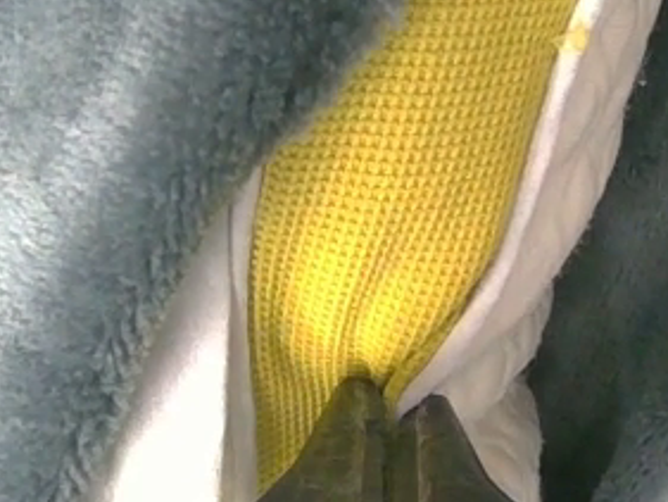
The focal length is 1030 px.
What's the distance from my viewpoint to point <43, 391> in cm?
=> I'd say 15.4 centimeters.
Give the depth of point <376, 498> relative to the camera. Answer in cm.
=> That's 10.1 centimeters.
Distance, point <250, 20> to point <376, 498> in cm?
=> 6.0 centimeters
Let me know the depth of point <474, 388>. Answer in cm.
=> The depth is 14.7 centimeters.
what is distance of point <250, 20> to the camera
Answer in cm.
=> Around 12.7 centimeters.
